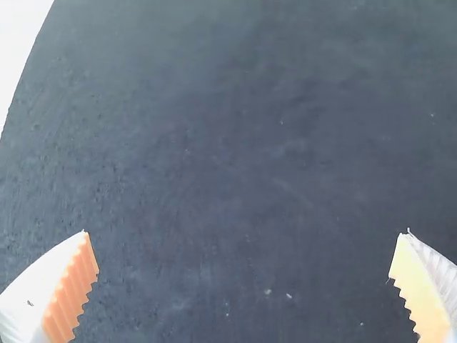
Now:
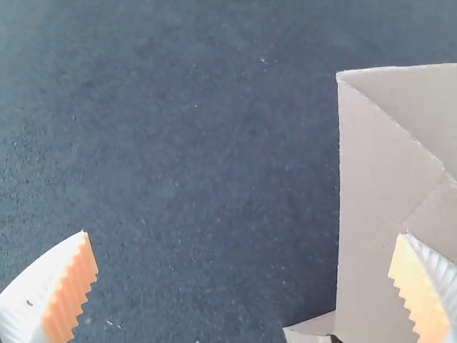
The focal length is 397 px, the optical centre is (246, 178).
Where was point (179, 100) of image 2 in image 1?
[373, 130]
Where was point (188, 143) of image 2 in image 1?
[378, 164]
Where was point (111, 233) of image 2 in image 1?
[308, 220]
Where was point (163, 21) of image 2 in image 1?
[359, 65]
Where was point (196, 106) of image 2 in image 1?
[385, 137]
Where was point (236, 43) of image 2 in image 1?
[415, 97]
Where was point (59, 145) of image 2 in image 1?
[267, 140]
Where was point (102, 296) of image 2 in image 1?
[288, 272]
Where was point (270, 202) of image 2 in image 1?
[434, 222]
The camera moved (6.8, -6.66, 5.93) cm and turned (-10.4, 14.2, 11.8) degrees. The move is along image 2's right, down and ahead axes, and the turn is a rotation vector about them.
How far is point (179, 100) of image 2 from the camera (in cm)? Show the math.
Match in image 1: (373, 130)
Lens distortion: too large to triangulate
Estimated depth ≈ 31.0 cm
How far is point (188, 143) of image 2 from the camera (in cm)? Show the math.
Match in image 1: (378, 164)
Lens distortion: too large to triangulate
Estimated depth ≈ 29.9 cm
